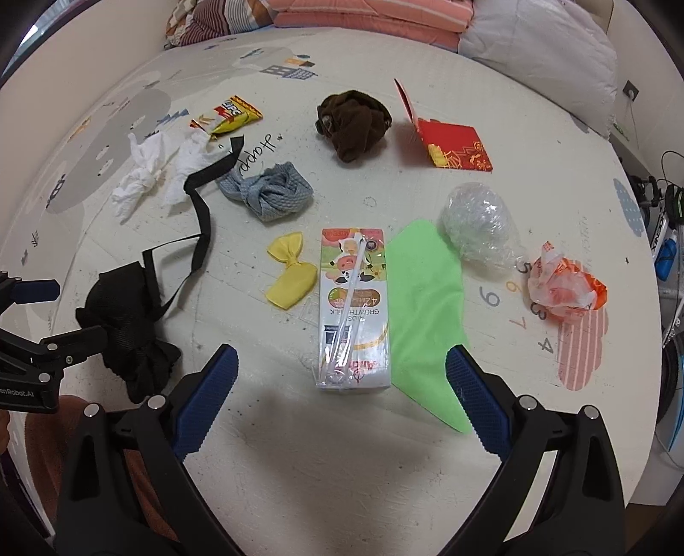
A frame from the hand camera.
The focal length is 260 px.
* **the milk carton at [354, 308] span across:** 5 cm
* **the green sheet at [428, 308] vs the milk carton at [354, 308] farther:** the green sheet
